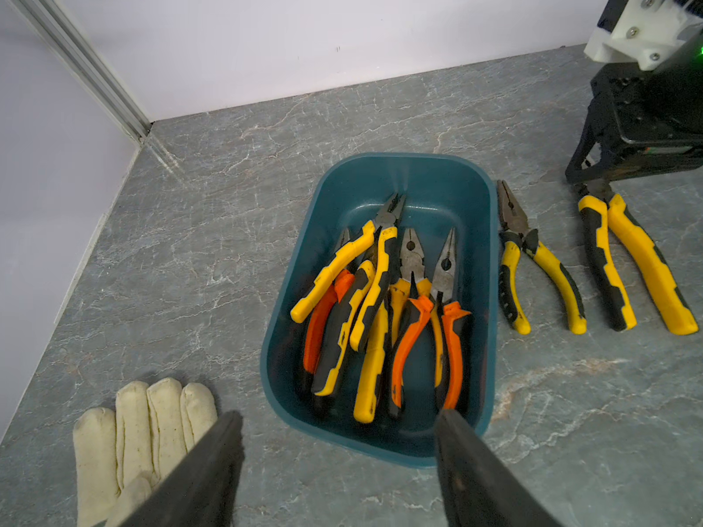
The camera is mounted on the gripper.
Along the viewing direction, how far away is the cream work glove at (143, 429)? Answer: about 0.262 meters
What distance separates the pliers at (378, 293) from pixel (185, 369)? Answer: about 0.216 meters
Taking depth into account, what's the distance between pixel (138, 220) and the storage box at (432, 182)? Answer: about 0.410 meters
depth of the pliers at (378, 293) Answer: about 0.255 meters
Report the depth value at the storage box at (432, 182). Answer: about 0.317 meters
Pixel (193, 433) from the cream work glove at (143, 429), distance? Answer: about 0.051 meters
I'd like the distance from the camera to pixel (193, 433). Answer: about 0.257 meters
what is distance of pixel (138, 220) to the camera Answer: about 0.415 meters
